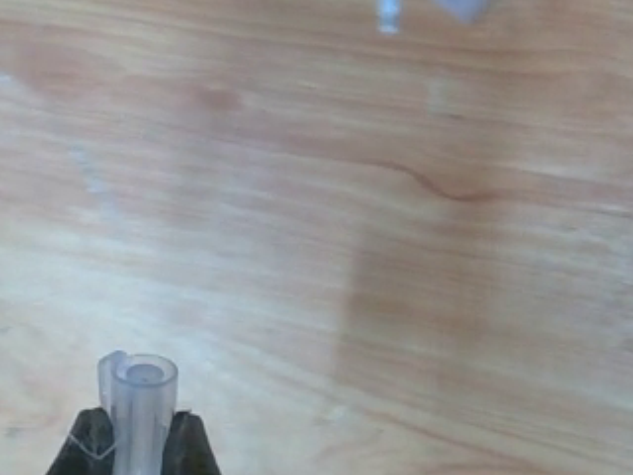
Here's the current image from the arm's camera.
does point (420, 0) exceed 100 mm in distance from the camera yes
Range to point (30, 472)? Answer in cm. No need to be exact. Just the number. 24
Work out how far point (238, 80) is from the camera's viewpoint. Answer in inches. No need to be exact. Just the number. 8
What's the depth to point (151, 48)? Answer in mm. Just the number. 218
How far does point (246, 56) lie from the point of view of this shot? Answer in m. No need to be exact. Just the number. 0.21
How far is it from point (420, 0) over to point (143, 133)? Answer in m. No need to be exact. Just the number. 0.07
